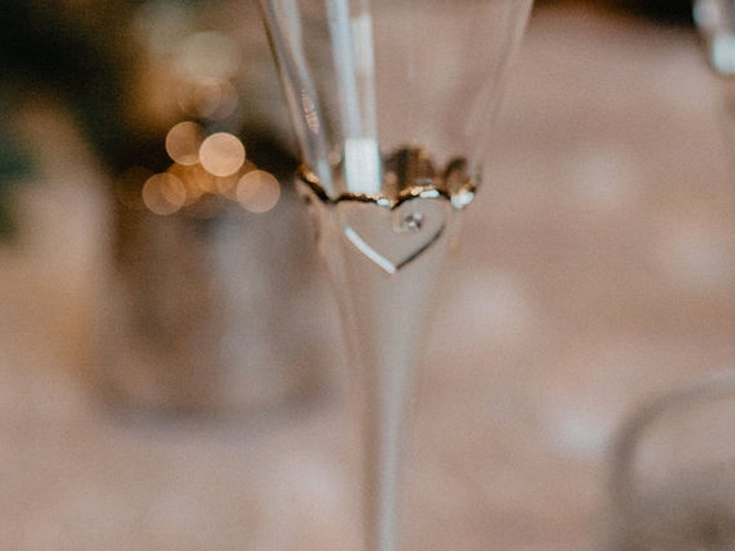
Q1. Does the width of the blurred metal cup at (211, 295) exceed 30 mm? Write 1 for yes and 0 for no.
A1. 1

